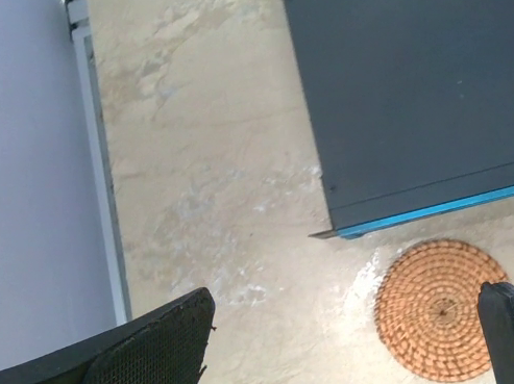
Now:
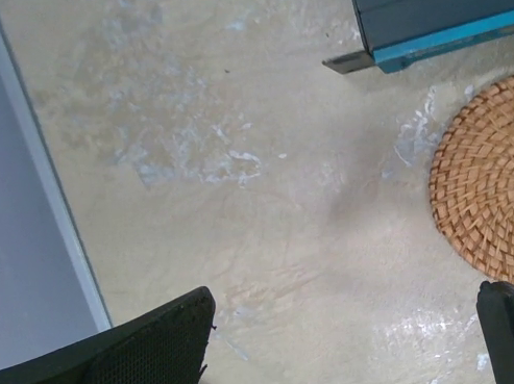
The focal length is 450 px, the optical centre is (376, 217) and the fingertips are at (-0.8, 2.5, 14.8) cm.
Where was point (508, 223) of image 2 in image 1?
[425, 336]
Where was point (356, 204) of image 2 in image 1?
[327, 322]
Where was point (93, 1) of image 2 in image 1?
[174, 191]
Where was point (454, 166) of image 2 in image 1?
[390, 298]
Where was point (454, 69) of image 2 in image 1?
[390, 238]
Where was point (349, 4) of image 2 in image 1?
[328, 199]
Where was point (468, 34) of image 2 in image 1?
[397, 221]
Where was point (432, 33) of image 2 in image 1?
[374, 221]
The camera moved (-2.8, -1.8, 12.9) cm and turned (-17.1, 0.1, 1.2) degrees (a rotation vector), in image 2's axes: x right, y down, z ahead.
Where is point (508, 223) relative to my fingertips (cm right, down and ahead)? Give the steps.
In image 1: (425, 336)
Lens distortion: small
With the camera's turn undone = (425, 336) rotated by (17.1, -0.1, -1.2) degrees = (424, 198)
Parallax in x = 424 - 508 = -84 px
Pixels from centre = 424 - 376 = 48 px
Depth = (focal length · move right - pixels from centre · move ahead) / parallax = (450 · (-2.8) - 48 · 12.9) / (-84) = (-1260 - 619.2) / (-84) = -1879.2 / (-84) = 22.4 cm
Right of the camera = (x - centre x) · depth / focal length = (508 - 376) · 22.4 / 450 = 6.6 cm
Down from the camera = (y - centre y) · depth / focal length = (223 - 217) · 22.4 / 450 = 0.3 cm
Offset = (right, down, depth) - fingertips = (6.6, 0.3, 22.4) - (-0.8, 2.5, 14.8) = (7.4, -2.2, 7.6) cm
Is that point where the fingertips would close? no
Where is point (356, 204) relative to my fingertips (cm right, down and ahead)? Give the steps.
In image 1: (327, 322)
Lens distortion: small
With the camera's turn undone = (327, 322) rotated by (17.1, -0.1, -1.2) degrees = (328, 187)
Parallax in x = 328 - 356 = -28 px
Pixels from centre = 328 - 376 = -48 px
Depth = (focal length · move right - pixels from centre · move ahead) / parallax = (450 · (-2.8) - (-48) · 12.9) / (-28) = (-1260 - (-619.2)) / (-28) = -640.8 / (-28) = 22.9 cm
Right of the camera = (x - centre x) · depth / focal length = (356 - 376) · 22.9 / 450 = -1.0 cm
Down from the camera = (y - centre y) · depth / focal length = (204 - 217) · 22.9 / 450 = -0.7 cm
Offset = (right, down, depth) - fingertips = (-1.0, -0.7, 22.9) - (-0.8, 2.5, 14.8) = (-0.2, -3.2, 8.1) cm
Is that point where the fingertips would close? no
